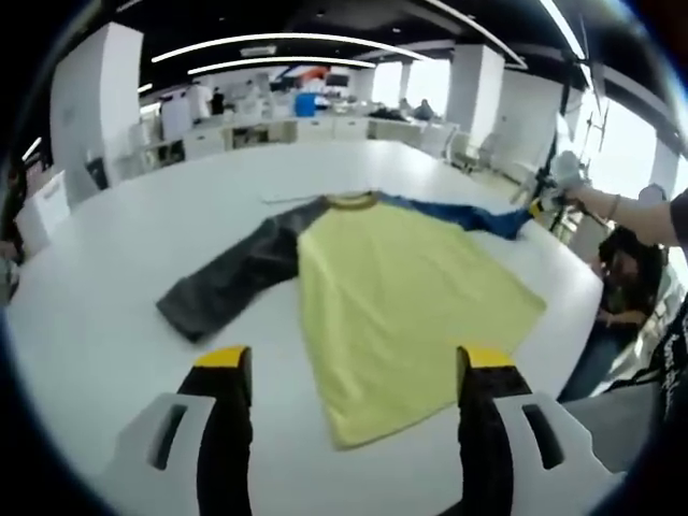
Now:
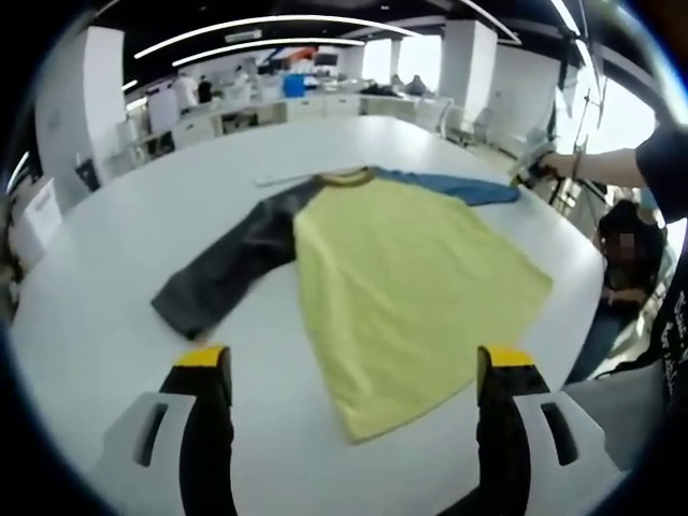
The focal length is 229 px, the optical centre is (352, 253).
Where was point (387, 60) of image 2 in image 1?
[397, 84]
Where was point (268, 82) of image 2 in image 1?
[280, 99]
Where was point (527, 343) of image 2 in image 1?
[517, 363]
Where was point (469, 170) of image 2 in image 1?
[470, 196]
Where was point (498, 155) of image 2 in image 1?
[501, 180]
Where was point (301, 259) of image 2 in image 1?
[303, 276]
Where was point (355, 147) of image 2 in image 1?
[361, 171]
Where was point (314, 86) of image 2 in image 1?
[324, 106]
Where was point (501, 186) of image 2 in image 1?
[502, 213]
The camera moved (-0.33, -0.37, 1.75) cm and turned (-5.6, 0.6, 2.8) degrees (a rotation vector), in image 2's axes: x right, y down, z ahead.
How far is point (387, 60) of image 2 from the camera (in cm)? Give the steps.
In image 1: (397, 84)
Lens distortion: too large to triangulate
Depth ≈ 420.7 cm
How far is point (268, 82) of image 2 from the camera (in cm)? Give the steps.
In image 1: (280, 99)
Lens distortion: too large to triangulate
Depth ≈ 165.1 cm
